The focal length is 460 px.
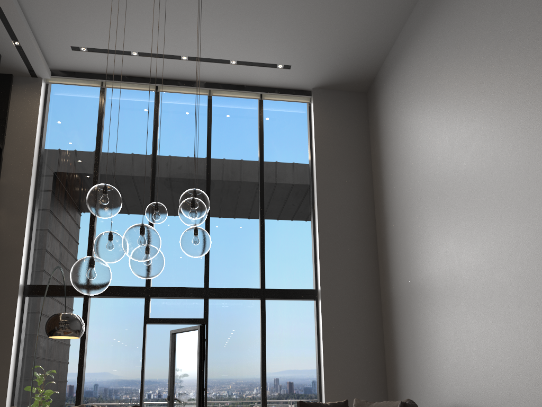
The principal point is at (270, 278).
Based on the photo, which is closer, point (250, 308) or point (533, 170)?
point (533, 170)

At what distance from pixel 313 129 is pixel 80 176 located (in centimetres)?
380

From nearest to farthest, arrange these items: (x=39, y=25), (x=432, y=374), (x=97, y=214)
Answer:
(x=97, y=214)
(x=432, y=374)
(x=39, y=25)

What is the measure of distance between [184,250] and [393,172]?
432 centimetres

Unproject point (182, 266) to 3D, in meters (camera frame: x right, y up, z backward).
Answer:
(-1.36, 0.19, -7.08)

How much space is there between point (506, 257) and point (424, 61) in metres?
3.04

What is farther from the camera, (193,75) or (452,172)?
(193,75)

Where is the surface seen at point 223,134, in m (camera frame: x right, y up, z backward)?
(-0.80, 2.40, -7.69)

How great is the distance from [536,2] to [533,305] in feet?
8.32

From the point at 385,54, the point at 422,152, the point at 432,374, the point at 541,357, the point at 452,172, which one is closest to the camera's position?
the point at 541,357

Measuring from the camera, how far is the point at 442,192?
5358 millimetres

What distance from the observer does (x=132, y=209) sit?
7.17 metres

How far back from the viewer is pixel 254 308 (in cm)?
709

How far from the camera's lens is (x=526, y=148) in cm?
397

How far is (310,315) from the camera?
7201mm

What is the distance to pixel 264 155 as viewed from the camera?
25.3 ft

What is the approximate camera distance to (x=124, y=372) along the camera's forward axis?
260 inches

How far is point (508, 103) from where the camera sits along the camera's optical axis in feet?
13.9

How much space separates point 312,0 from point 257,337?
4.67 meters

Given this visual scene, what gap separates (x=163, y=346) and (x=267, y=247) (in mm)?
17709

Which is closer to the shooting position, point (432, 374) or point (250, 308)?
point (432, 374)

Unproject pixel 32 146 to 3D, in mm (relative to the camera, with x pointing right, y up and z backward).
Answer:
(-3555, 1968, -6891)

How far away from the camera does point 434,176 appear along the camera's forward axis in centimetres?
556
